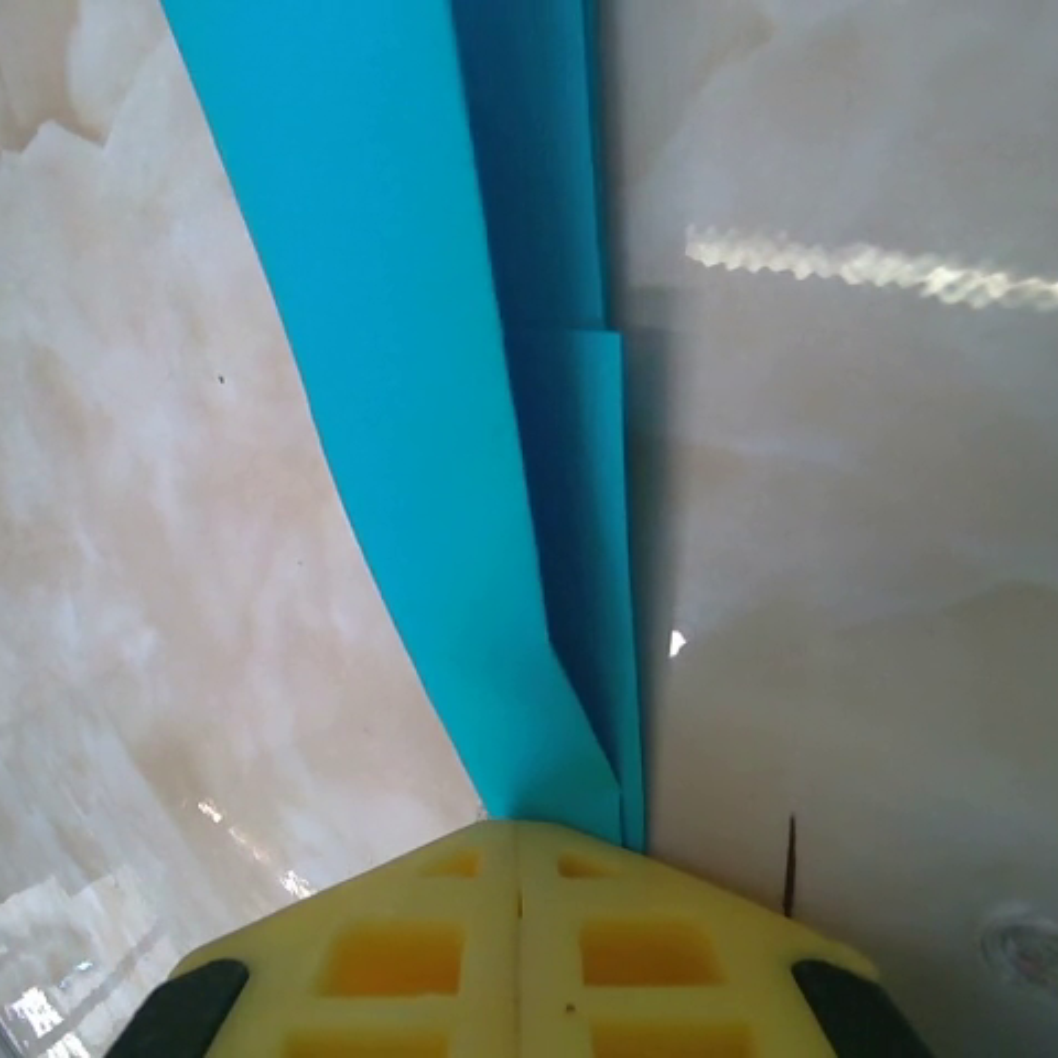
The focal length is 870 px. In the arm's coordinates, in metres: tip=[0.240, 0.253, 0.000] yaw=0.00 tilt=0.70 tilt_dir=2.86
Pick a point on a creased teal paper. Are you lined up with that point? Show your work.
Creased teal paper: pixel (333, 100)
Spot straight below the gripper: (529, 865)
Error right in the picture ≈ -0.012 m
Error up in the picture ≈ 0.075 m
Picture right, in the arm's axes = (cos(yaw), sin(yaw)) = (cos(0.00), sin(0.00)) = (1.000, 0.000)
Picture up, in the arm's axes = (-sin(yaw), cos(yaw)) = (0.000, 1.000)
Move = error right × picture right + error up × picture up = -0.012 × (1.000, 0.000) + 0.075 × (0.000, 1.000) = (-0.012, 0.075) m
Goal = tip + move = (0.240, 0.253) + (-0.012, 0.075) = (0.228, 0.328) m
Length of the move = √((-0.012)² + 0.075²) = 0.076 m
Lined up (within 0.02 m)? 0.076 ≥ 0.02, so no
